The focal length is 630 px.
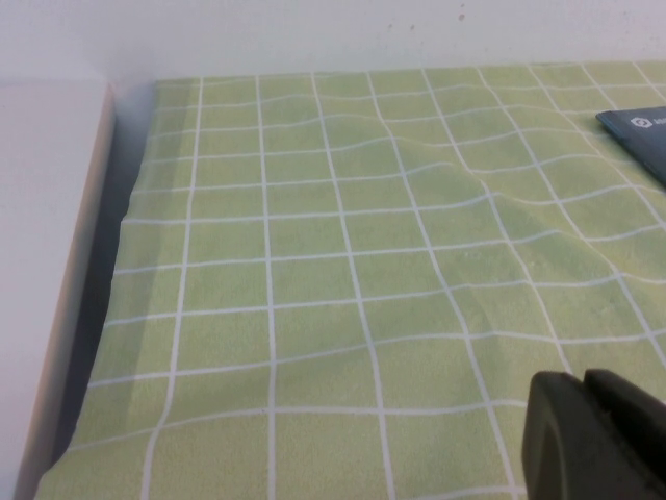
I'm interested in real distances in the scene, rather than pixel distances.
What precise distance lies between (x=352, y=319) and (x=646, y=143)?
0.953 feet

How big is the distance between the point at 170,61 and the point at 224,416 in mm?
395

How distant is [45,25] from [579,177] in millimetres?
456

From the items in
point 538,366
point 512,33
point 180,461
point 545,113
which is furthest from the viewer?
point 512,33

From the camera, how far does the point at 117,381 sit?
1.014 feet

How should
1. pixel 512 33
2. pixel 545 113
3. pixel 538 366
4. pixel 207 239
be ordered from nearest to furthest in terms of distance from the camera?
pixel 538 366 → pixel 207 239 → pixel 545 113 → pixel 512 33

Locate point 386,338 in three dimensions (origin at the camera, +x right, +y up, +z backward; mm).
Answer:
(30, -42, -333)

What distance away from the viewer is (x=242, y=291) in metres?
0.361

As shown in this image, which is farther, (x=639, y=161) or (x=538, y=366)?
(x=639, y=161)

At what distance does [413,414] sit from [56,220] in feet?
0.896

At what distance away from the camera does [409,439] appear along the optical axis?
0.936ft

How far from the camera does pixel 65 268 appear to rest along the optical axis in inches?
15.15

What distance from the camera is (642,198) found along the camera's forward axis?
42.6cm

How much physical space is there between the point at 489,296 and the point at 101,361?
211 mm

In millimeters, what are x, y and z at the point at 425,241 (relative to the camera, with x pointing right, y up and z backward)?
(60, 12, -399)

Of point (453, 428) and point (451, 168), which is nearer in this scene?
point (453, 428)

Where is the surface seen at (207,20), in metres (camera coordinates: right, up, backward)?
(-0.108, 0.211, -0.558)

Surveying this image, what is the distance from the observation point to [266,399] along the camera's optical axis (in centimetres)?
30.1

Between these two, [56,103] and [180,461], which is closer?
[180,461]

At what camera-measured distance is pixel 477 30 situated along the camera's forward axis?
0.593 m

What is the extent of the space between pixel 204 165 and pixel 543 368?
11.07 inches

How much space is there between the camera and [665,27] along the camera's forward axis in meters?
0.609

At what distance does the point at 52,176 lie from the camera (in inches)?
18.24
